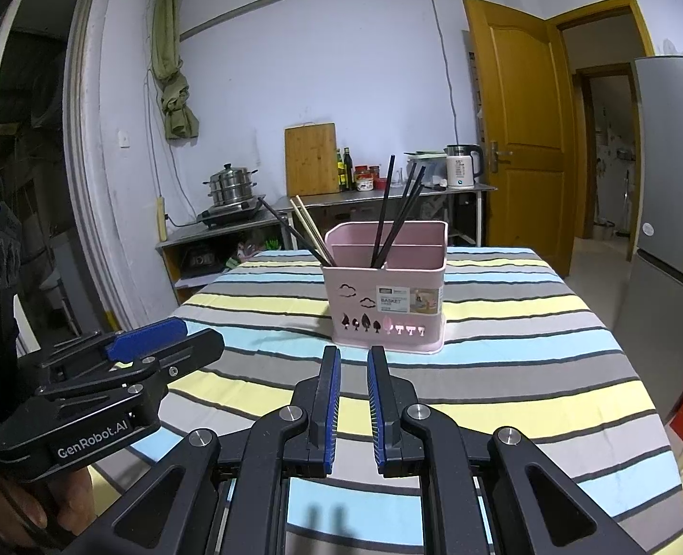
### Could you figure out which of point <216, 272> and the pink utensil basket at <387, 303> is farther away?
Point <216, 272>

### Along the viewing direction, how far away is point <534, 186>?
5 feet

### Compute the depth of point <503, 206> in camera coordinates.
5 feet

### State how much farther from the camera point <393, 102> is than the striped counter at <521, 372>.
4 feet

